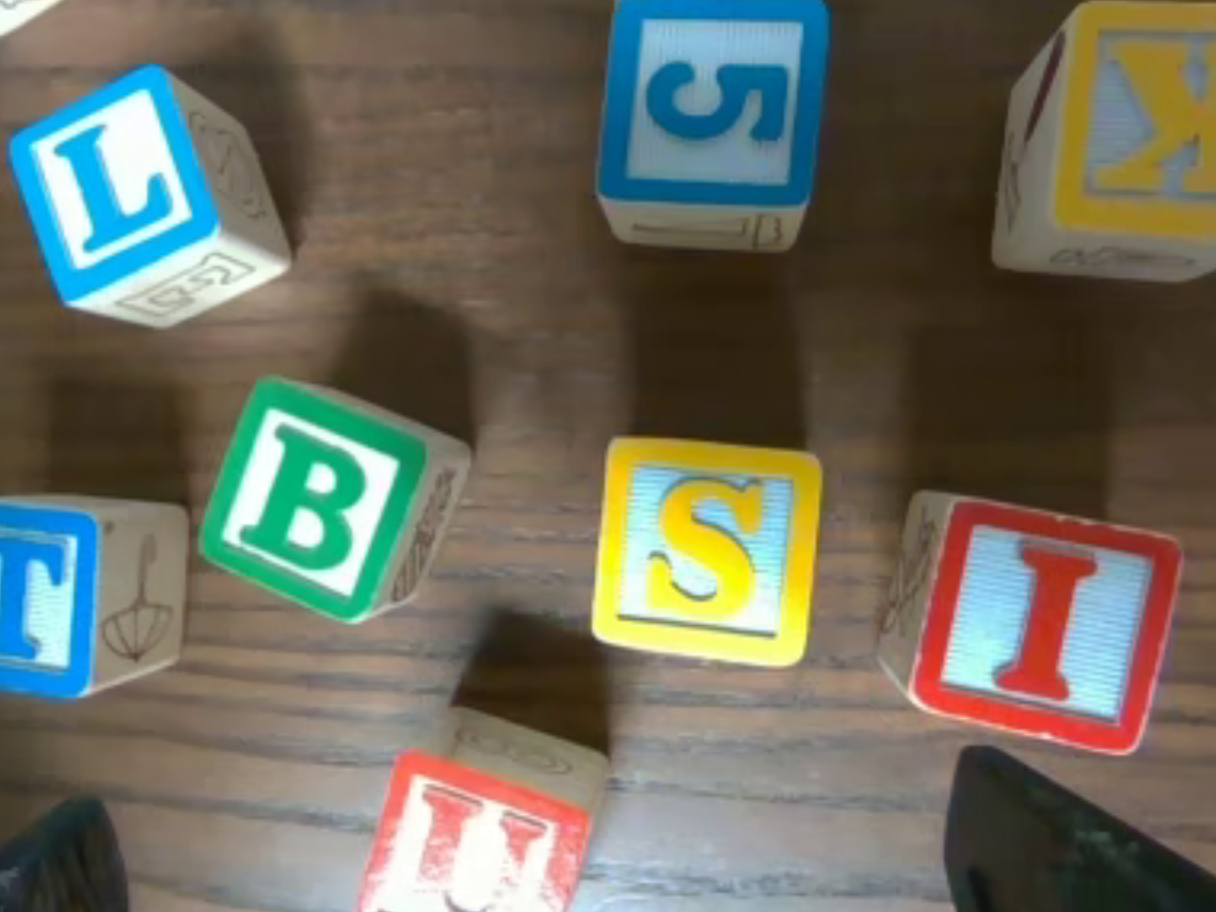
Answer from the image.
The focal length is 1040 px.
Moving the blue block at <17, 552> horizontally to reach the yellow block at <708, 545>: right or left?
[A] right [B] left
A
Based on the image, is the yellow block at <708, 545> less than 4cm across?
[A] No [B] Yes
B
